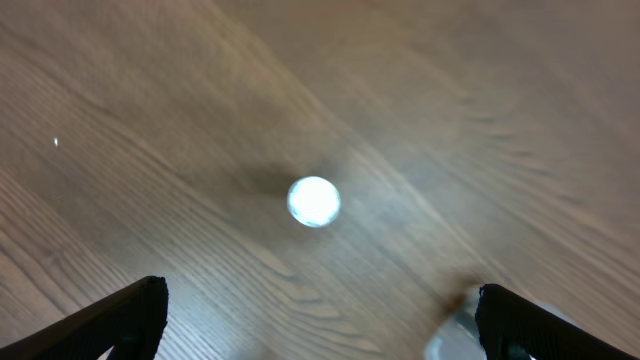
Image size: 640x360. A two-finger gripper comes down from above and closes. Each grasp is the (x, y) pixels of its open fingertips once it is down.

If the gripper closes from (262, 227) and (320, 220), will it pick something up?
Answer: No

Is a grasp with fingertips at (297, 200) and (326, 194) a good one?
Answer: No

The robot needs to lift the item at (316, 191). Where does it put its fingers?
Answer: [[280, 213], [344, 185]]

